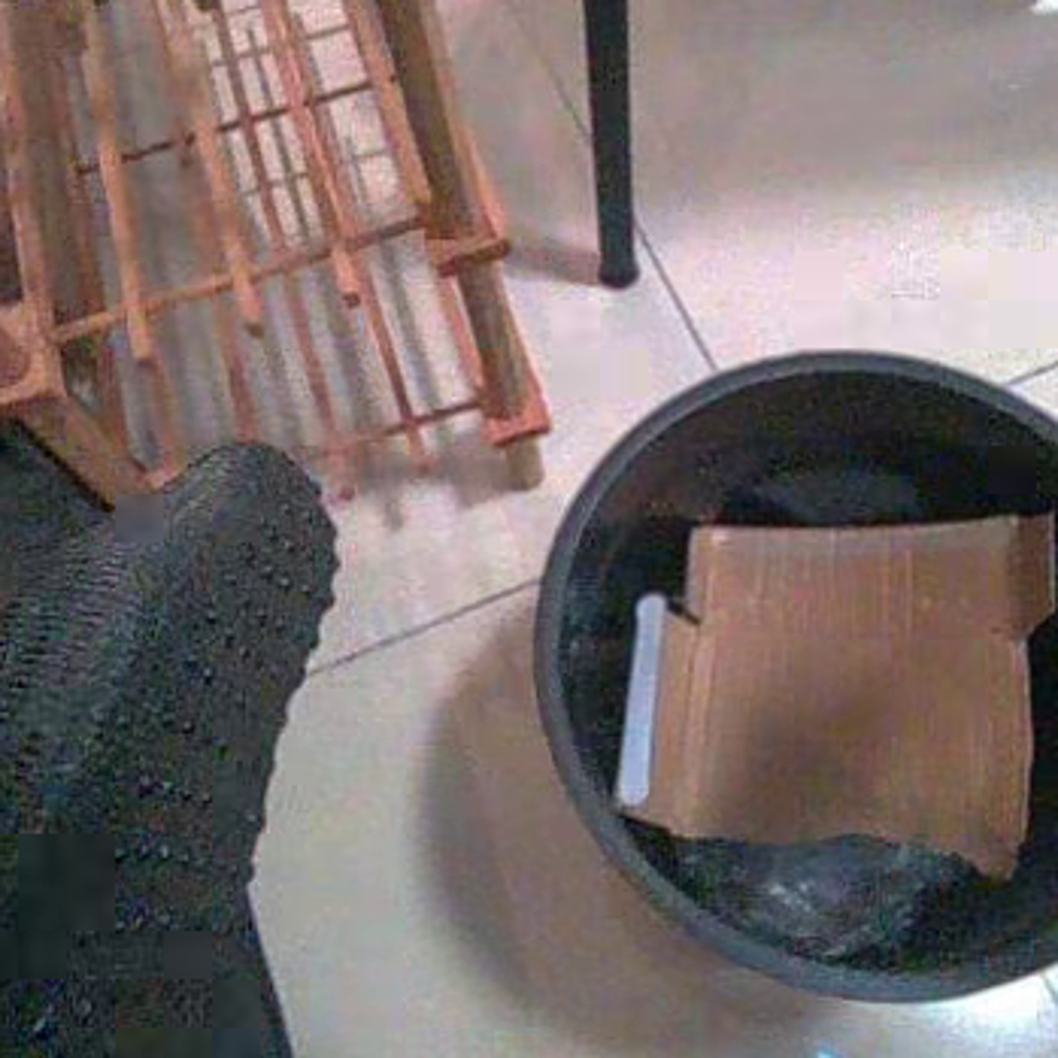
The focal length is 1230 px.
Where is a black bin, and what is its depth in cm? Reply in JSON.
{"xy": [820, 441], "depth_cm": 56.8}
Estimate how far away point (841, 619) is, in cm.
55.8
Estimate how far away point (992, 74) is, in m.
0.874
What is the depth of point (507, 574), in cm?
72.7
